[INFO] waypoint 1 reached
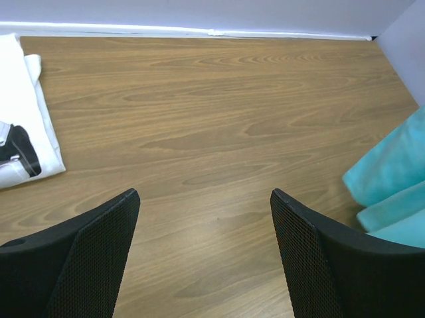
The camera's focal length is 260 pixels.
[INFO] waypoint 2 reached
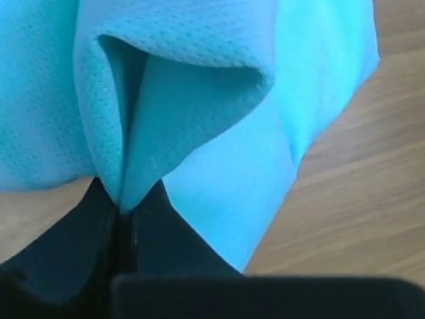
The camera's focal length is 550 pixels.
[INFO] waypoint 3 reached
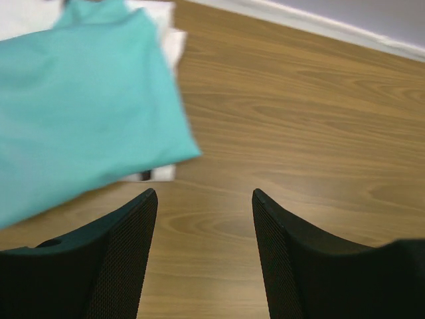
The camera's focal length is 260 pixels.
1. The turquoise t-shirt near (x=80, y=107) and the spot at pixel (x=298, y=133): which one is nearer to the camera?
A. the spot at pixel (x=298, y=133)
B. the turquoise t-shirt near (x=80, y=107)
B
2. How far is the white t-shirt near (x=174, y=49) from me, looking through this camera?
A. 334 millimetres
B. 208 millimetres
A
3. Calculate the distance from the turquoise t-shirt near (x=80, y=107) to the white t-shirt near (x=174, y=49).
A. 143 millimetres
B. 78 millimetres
A
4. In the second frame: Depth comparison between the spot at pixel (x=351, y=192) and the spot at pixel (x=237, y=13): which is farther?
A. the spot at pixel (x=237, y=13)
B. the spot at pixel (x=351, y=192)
B
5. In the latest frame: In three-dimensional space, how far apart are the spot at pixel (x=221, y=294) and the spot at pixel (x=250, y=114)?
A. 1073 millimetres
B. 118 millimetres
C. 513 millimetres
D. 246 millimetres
D
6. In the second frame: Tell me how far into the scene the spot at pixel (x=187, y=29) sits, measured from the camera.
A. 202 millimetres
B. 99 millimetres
B
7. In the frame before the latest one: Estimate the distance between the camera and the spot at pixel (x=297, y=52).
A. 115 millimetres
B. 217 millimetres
B
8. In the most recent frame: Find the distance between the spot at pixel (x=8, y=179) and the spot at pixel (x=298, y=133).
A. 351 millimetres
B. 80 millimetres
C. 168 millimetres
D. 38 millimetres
A
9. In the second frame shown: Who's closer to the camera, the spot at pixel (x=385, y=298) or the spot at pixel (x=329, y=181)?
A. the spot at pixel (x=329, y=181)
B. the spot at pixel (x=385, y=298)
B
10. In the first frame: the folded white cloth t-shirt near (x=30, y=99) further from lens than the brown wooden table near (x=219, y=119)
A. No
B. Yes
A
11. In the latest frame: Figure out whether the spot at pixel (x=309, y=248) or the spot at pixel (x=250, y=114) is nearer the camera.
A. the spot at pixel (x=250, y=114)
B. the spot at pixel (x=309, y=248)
B
